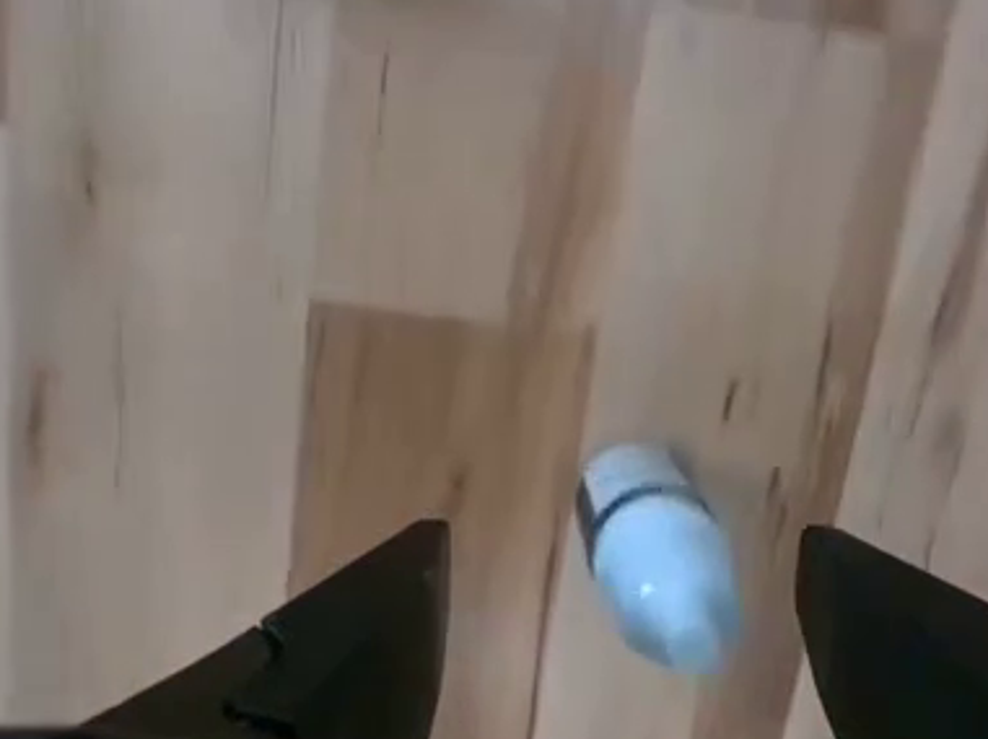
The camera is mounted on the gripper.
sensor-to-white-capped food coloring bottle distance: 10 centimetres.
